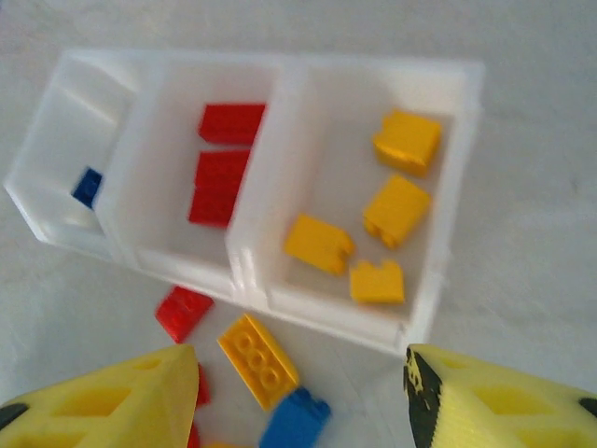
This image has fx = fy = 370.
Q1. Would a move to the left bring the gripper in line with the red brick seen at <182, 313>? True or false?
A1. true

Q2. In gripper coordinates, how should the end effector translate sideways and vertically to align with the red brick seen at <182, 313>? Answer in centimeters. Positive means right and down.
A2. [-9.4, 12.4]

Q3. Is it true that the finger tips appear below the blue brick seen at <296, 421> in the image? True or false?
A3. false

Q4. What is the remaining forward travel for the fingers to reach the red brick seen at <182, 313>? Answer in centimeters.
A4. 16.8

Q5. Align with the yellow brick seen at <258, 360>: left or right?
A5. left

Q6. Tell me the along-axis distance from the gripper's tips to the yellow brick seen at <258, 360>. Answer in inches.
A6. 5.2

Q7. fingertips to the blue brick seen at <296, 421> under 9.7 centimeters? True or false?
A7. false

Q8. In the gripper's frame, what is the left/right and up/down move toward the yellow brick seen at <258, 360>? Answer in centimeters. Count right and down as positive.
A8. [-2.8, 13.7]

